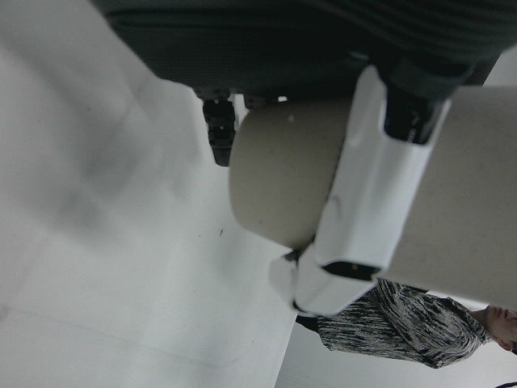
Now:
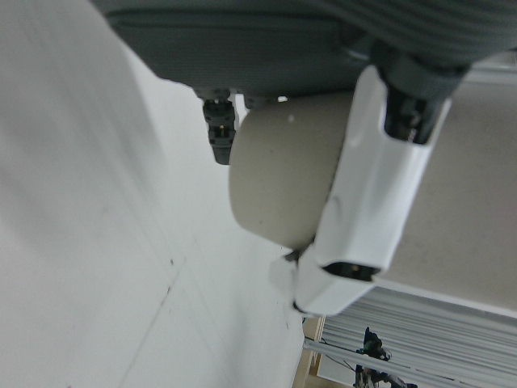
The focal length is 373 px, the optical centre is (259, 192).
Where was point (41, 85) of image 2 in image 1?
out of view
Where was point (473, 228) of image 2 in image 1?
moved
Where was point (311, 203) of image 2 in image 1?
moved
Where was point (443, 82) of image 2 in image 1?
on the gripper
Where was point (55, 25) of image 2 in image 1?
out of view
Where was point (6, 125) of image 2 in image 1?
out of view
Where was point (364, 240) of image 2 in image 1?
moved
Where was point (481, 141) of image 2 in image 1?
moved
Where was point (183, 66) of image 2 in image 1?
on the gripper
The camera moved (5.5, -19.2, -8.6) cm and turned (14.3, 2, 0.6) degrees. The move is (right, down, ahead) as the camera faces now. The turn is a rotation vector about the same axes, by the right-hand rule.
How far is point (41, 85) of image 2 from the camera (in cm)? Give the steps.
Match in image 1: out of view, so can't triangulate
Depth ~ 19.9 cm
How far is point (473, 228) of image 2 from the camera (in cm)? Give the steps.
Match in image 1: it moved, so can't triangulate
Depth ~ 9.0 cm
